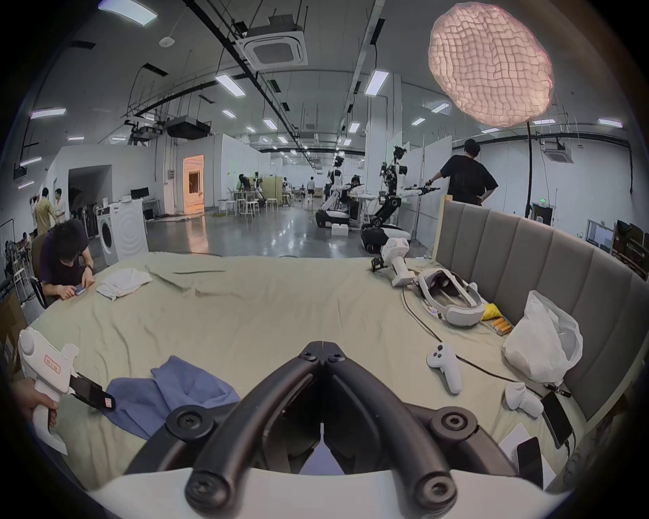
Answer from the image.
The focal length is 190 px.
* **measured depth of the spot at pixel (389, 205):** 247.8 cm
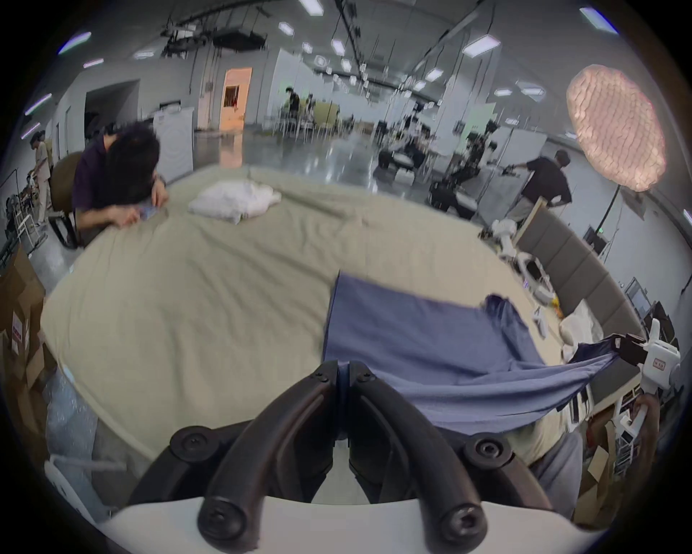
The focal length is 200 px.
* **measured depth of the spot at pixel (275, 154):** 294.3 cm
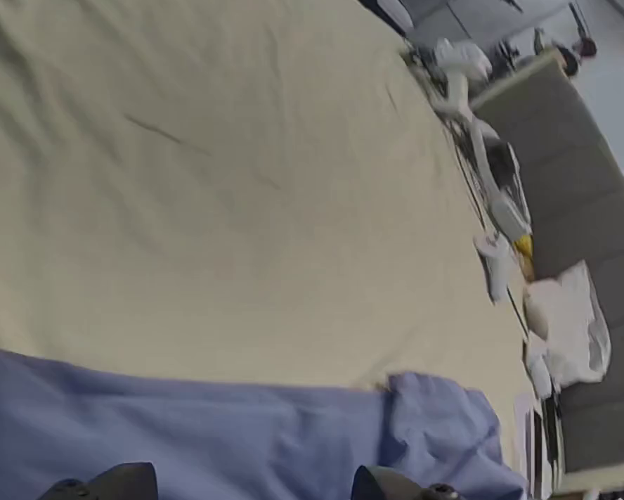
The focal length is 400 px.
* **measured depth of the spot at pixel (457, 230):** 63.8 cm
